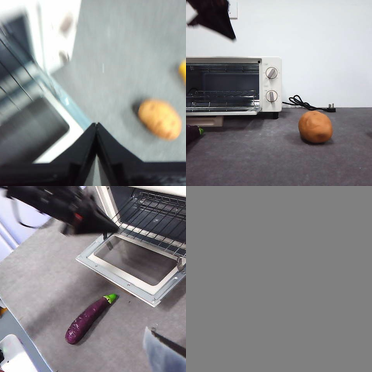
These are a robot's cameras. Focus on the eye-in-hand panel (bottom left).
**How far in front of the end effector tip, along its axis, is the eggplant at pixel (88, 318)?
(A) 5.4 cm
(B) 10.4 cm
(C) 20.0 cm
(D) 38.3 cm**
(D) 38.3 cm

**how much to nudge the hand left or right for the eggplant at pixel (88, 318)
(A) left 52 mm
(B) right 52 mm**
(B) right 52 mm

